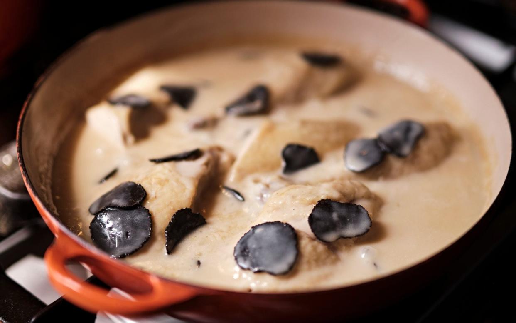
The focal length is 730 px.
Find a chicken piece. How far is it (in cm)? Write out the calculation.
Position in the image: (283, 135)
Endpoints: (236, 160), (352, 124)
Span in pixels = sqrt((352 - 236)^2 + (160 - 124)^2) = 121 px
True span ≈ 7.7 cm
Distance from the camera = focal length * true span / span in pixels = 730 * 7.7 / 121 = 46.5 cm
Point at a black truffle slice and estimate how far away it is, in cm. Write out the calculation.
Position in the image: (268, 248)
Endpoints: (234, 256), (296, 242)
Span in pixels = sqrt((296 - 234)^2 + (256 - 242)^2) = 64 px
True span ≈ 3.3 cm
Distance from the camera = focal length * true span / span in pixels = 730 * 3.3 / 64 = 37.6 cm
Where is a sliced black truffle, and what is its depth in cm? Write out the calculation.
Position in the image: (338, 220)
Endpoints: (308, 220), (370, 220)
Span in pixels = 370 - 308 = 62 px
True span ≈ 3.3 cm
Distance from the camera = focal length * true span / span in pixels = 730 * 3.3 / 62 = 38.9 cm
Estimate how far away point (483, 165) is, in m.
0.461
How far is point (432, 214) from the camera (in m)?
0.419
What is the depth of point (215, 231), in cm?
40.5
